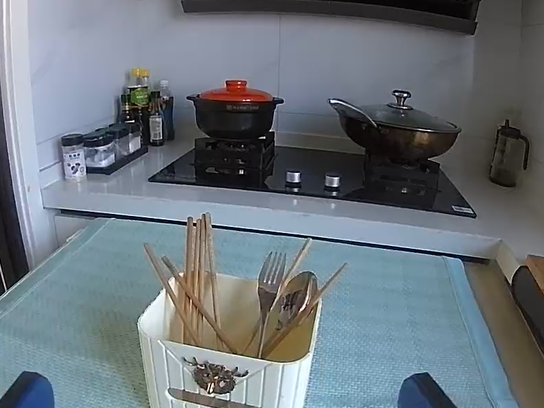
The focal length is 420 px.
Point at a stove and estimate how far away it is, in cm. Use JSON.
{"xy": [314, 178], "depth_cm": 98.9}
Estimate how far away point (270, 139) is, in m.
1.138
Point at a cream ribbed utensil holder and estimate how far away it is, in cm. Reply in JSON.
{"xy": [232, 379], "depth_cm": 35.3}
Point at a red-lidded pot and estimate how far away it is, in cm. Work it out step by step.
Pixel: (235, 113)
Opposite edges: (195, 109), (275, 109)
Span in pixels = 275 - 195 = 80 px
Real span: about 20.5 cm
Depth = focal length * real span / span in pixels = 420 * 20.5 / 80 = 107.6 cm
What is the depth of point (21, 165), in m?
0.860
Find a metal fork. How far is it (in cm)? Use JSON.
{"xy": [269, 290], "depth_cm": 42.2}
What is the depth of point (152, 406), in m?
0.415
